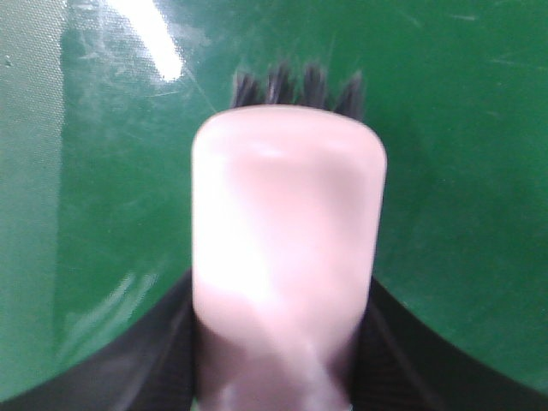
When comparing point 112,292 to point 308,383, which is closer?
point 308,383

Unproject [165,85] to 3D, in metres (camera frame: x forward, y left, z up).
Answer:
(0.194, 0.050, 0.048)

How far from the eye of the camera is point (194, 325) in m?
0.104

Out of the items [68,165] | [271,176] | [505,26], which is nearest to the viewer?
[271,176]

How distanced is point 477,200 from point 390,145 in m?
0.051

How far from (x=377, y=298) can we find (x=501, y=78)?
0.451ft

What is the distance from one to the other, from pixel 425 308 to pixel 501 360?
5.4cm

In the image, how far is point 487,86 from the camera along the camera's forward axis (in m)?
0.191

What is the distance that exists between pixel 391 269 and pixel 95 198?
0.504 feet

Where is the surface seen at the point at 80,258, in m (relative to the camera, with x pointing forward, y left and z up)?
(0.221, 0.100, -0.035)

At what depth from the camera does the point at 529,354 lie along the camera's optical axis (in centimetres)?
23.2

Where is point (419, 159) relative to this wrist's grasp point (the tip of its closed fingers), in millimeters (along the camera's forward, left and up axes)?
(81, -69, 45)

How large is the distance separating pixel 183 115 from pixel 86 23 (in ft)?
0.184

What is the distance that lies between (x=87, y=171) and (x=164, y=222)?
44 mm

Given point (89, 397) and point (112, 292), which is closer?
point (89, 397)

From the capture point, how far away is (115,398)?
62 millimetres

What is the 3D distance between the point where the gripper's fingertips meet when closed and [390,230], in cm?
10.9

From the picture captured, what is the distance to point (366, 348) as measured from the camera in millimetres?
104

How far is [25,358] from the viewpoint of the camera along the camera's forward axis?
0.789ft

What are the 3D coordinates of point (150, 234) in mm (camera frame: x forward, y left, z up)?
(216, 63, -22)

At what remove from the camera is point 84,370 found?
7.1 cm

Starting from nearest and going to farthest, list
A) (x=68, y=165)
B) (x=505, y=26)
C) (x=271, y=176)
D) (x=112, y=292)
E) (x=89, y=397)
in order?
(x=89, y=397) < (x=271, y=176) < (x=505, y=26) < (x=68, y=165) < (x=112, y=292)

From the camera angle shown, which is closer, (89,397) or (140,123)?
(89,397)

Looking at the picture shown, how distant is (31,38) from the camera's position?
190mm

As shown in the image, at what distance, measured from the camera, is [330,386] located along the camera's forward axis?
0.335ft

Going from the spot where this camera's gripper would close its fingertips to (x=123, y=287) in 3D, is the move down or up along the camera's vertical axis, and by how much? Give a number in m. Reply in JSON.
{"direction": "down", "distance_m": 0.021}

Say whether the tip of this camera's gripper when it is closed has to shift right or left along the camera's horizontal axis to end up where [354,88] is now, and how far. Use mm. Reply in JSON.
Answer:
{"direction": "right", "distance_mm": 35}
